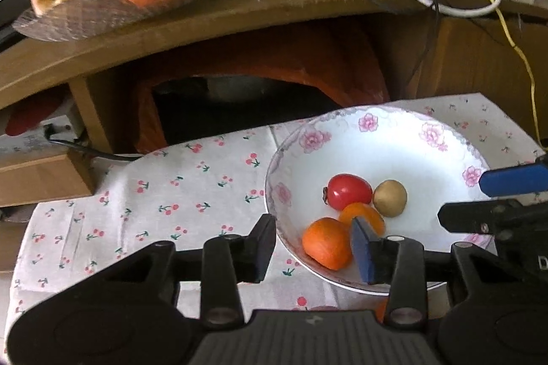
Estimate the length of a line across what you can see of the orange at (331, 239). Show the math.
Actual span ≈ 2.8 cm
Endpoints: (317, 261), (343, 224)
Span in pixels = sqrt((343 - 317)^2 + (261 - 224)^2) = 45 px
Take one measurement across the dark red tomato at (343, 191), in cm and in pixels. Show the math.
Actual span ≈ 3.6 cm
Endpoints: (323, 196), (369, 185)
Span in pixels = sqrt((369 - 323)^2 + (196 - 185)^2) = 47 px
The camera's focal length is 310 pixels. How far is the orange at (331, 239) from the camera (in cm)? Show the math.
Depth = focal length * actual span / span in pixels = 310 * 2.8 / 45 = 19.3 cm
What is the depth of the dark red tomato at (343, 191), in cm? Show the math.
Depth = focal length * actual span / span in pixels = 310 * 3.6 / 47 = 23.7 cm
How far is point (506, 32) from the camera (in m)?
0.324
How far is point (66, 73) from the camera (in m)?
0.196
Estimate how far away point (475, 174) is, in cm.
23.9
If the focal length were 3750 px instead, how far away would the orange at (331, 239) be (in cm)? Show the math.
Depth = focal length * actual span / span in pixels = 3750 * 2.8 / 45 = 233.3 cm
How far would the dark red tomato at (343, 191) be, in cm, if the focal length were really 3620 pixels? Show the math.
Depth = focal length * actual span / span in pixels = 3620 * 3.6 / 47 = 277.3 cm
